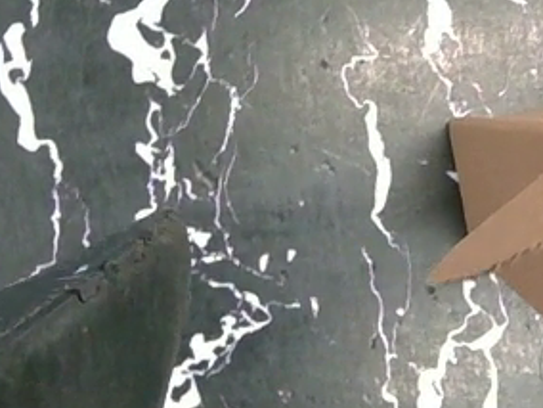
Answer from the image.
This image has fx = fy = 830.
Straight-line distance, the surface at [427, 18] to the surface at [540, 336]? 0.150 m
Compute the depth of the surface at [174, 56] in camera coordinates. 0.359 m
The surface at [477, 207] — depth? 0.335 m
Give me the range from the camera to the surface at [427, 18]. 0.353 m
Estimate the camera's range to the surface at [314, 223]. 0.361 m
What's the camera depth reading for the surface at [486, 303]? 0.360 m
What's the 3D distance the surface at [486, 303] to the surface at [477, 207]? 0.050 m
